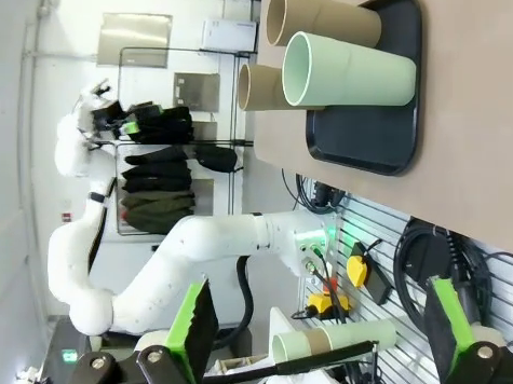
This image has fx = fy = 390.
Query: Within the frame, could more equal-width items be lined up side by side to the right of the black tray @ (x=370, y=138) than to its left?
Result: no
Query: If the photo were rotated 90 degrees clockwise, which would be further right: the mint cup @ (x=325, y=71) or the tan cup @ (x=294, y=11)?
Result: the tan cup
